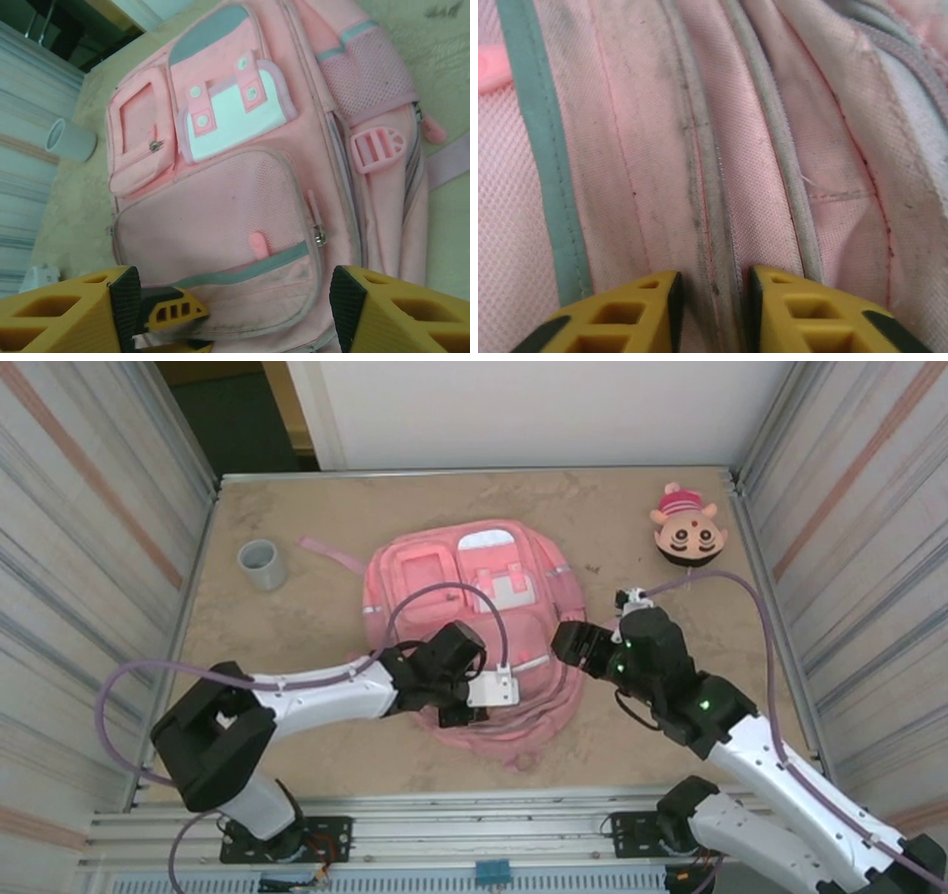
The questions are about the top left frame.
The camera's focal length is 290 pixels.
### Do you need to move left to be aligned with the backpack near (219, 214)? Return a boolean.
True

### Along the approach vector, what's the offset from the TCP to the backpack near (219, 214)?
138 millimeters

